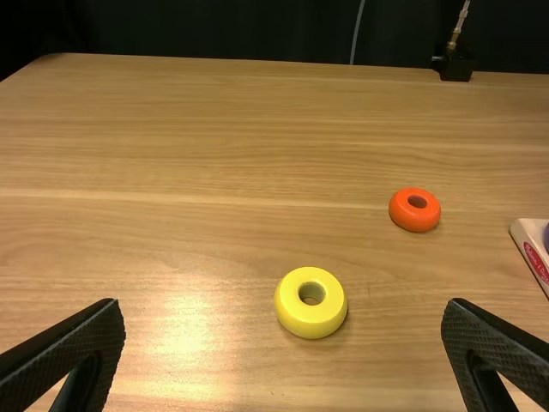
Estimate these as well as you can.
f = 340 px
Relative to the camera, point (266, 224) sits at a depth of 292 mm.
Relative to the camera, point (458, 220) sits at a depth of 304 mm.
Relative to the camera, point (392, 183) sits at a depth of 340 mm.
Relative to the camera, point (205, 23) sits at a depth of 548 mm.
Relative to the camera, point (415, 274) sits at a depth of 258 mm.
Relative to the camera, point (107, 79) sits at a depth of 501 mm.
